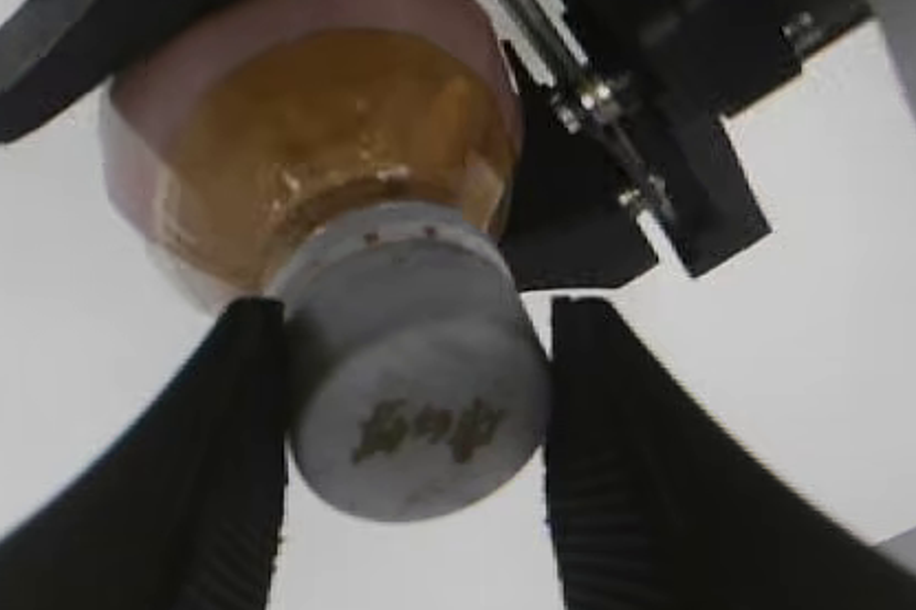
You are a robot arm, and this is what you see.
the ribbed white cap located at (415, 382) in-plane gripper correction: Left 0.1 centimeters; up 1.1 centimeters
